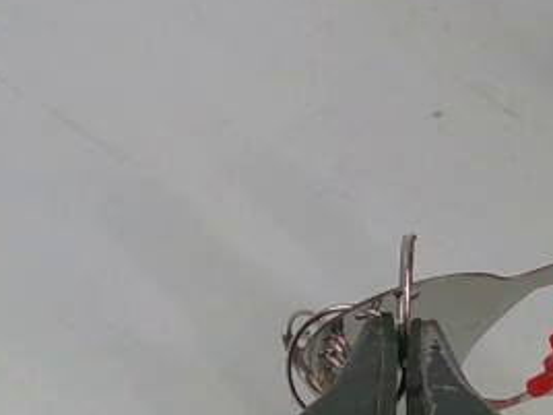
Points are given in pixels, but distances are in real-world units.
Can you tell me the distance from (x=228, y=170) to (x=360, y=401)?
319mm

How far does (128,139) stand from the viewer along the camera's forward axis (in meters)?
0.437

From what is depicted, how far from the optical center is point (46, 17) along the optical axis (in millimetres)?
489

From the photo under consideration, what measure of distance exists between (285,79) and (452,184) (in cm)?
11.0

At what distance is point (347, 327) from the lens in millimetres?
166

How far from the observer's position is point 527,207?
0.376 m

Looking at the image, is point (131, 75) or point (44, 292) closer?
point (44, 292)

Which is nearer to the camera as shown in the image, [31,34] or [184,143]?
[184,143]

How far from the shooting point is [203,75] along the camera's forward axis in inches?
17.70

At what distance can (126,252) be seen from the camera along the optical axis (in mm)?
403

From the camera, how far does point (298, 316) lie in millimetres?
368

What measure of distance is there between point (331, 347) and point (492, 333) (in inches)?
7.80

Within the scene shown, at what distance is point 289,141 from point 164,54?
0.094 metres

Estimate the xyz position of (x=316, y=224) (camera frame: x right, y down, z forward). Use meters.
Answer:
(0.020, 0.008, 0.392)

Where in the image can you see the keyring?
(405, 281)

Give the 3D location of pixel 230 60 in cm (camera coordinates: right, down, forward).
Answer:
(-2.3, -7.9, 45.1)

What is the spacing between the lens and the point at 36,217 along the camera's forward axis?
0.422 meters

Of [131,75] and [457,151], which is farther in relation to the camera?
[131,75]
